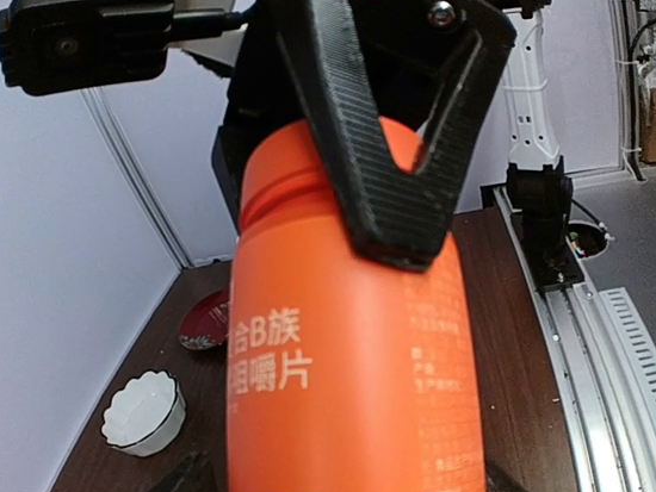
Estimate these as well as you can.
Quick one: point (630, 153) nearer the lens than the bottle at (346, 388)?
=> No.
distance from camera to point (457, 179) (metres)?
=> Roughly 0.075 metres from the viewpoint.
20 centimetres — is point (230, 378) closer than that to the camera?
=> Yes.
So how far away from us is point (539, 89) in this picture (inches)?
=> Around 15.5 inches.
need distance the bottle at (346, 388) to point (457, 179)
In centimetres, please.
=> Approximately 4.5 centimetres.
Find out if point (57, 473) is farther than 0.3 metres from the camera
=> Yes.
